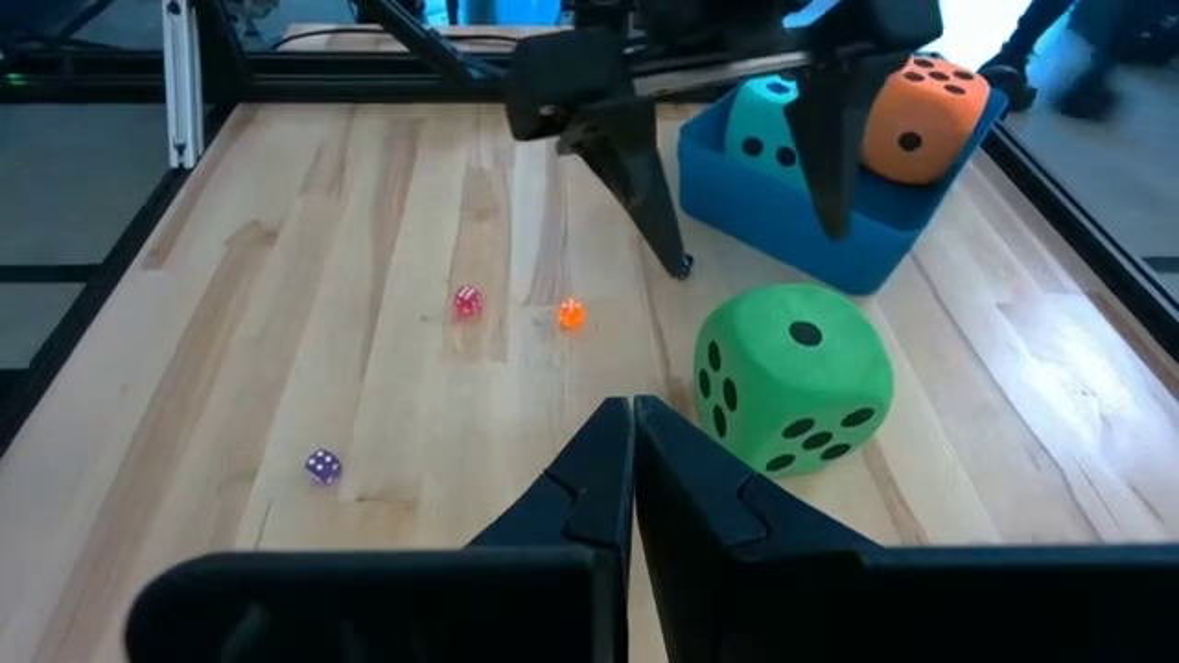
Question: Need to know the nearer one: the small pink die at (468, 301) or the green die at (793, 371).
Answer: The green die

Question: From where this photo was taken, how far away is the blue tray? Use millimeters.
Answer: 442 millimeters

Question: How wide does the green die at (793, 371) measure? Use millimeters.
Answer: 98 millimeters

